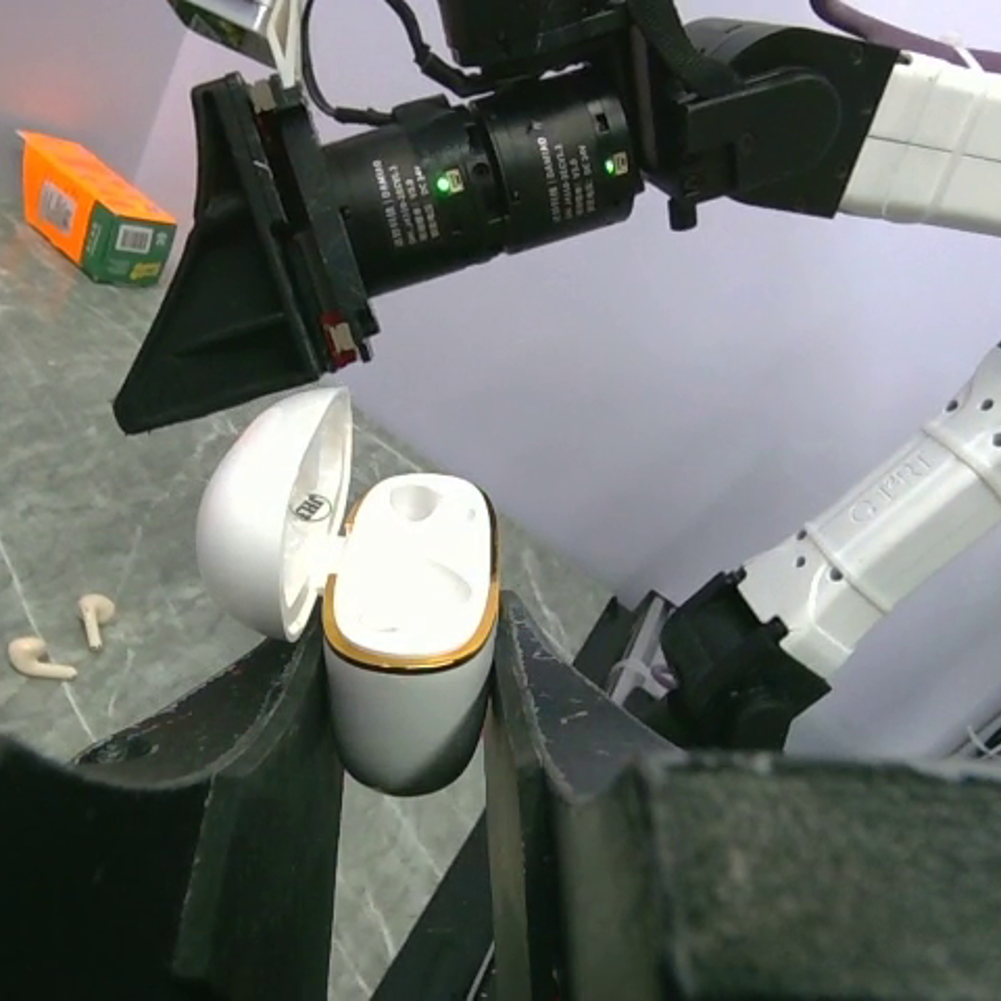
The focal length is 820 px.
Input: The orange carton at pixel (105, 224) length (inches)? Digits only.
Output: 6.3
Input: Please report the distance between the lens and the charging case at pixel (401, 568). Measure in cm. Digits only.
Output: 11.6
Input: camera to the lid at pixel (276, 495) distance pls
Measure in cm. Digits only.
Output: 10.6
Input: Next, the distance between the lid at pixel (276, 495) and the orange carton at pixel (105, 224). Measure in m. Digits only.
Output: 0.719
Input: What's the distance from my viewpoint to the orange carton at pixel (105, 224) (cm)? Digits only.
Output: 71.7
